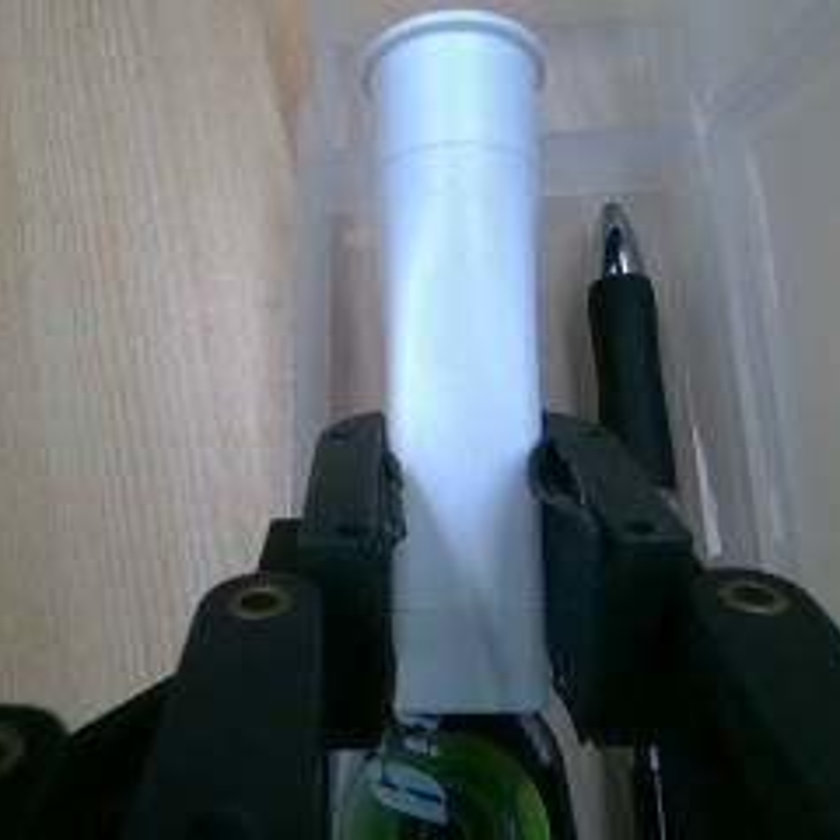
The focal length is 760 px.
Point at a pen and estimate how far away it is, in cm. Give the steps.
Location: (621, 299)
Opposite edges: (592, 351), (655, 344)
Size in pixels = sqrt((655 - 592)**2 + (351 - 344)**2) = 63 px
Physical size ~ 1.1 cm
Depth = focal length * physical size / size in pixels = 760 * 1.1 / 63 = 13.3 cm
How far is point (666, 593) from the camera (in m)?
0.071
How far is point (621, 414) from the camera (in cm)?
13.2
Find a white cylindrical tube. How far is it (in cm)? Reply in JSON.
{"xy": [460, 533], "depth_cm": 8.5}
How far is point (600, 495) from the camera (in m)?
0.077
